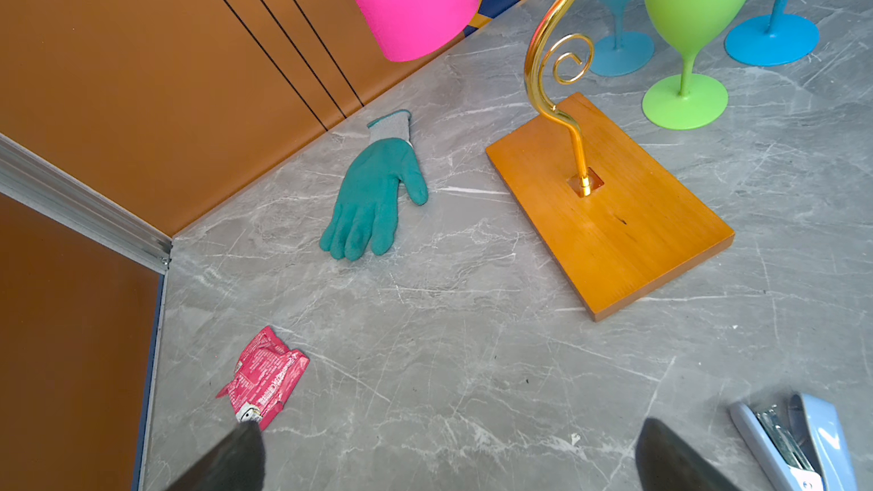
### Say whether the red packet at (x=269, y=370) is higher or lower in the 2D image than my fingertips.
In the 2D image, the red packet at (x=269, y=370) appears higher than the fingertips.

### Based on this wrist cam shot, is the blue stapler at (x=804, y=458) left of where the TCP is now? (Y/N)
N.

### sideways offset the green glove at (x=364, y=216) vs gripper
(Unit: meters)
Looks like 0.097 meters left.

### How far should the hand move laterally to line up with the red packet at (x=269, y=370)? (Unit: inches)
7.1 inches left to line up with the red packet at (x=269, y=370).

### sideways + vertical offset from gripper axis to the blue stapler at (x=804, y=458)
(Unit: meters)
To line the gripper up with the blue stapler at (x=804, y=458) in its own frame, it should move 0.197 meters right and 0.116 meters down.

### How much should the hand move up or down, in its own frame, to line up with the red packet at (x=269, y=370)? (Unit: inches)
The up/down move of the end effector in its own frame that lines it up with the red packet at (x=269, y=370) is 8.3 inches down.

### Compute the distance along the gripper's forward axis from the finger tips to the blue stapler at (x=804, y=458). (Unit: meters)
0.071 meters or so.

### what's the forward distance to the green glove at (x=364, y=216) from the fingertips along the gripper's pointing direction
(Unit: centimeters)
It's 34.4 centimeters.

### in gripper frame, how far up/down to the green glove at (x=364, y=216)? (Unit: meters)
For the arm to point straight at the green glove at (x=364, y=216), its up/down shift in the gripper's own frame is 0.107 meters down.

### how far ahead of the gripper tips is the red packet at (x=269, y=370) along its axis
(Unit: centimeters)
22.6 centimeters or so.

